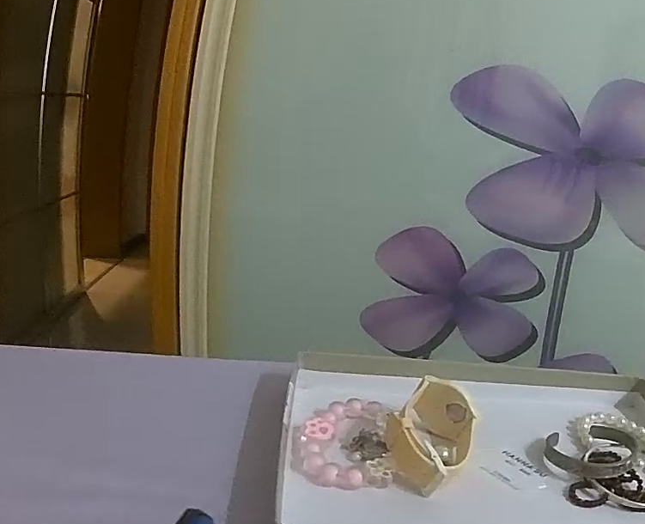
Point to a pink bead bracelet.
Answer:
(317, 445)

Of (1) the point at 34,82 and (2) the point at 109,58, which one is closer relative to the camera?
(1) the point at 34,82

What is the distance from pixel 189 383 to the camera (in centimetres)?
38.4

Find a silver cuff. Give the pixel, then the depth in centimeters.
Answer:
(561, 458), 29.0 centimeters

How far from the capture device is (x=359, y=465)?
298 mm

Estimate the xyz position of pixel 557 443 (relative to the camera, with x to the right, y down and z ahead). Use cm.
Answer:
(16.5, 12.6, 33.0)

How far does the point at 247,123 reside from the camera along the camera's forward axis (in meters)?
0.698

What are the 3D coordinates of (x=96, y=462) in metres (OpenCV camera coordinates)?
(-0.142, 0.110, 0.282)

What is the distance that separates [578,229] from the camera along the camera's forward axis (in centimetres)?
73.6

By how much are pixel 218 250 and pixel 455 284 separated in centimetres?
34.7

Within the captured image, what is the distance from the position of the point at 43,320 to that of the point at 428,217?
2094mm

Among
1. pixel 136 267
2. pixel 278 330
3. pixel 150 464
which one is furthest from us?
pixel 136 267

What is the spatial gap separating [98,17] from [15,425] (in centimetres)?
275.9

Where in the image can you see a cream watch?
(436, 432)

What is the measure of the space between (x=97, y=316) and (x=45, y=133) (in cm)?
93.4

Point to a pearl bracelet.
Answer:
[617,428]

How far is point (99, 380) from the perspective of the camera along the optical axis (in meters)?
0.378

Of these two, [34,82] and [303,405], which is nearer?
[303,405]

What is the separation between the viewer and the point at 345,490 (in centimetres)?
27.4

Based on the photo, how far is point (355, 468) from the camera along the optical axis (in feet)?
0.928

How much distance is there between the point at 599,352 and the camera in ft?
2.588
